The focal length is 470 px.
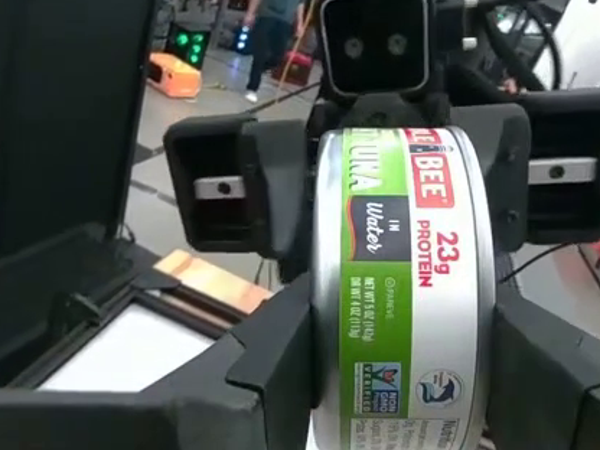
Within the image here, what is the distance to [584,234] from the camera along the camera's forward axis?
183mm

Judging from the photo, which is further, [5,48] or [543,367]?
[5,48]

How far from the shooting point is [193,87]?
4852 millimetres

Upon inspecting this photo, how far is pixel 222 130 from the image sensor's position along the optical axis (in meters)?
0.203

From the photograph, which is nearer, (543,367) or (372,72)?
(543,367)

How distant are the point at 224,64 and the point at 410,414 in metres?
6.451

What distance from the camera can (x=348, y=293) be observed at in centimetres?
8.5

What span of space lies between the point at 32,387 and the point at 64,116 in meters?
1.148

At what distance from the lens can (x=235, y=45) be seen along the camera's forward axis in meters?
6.105

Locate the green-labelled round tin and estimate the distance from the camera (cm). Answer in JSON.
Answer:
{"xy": [393, 296], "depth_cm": 8.3}

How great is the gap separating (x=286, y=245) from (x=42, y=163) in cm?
161.4

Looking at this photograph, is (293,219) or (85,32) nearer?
(293,219)

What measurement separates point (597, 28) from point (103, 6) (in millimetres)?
6082

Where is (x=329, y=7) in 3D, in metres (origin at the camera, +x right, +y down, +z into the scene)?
(0.012, -0.089, 0.189)

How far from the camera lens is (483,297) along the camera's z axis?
0.085m

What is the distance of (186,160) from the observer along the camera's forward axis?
0.214 m

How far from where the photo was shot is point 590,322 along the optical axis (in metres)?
3.396

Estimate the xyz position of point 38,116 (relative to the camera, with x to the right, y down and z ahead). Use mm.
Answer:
(-766, -321, 1445)
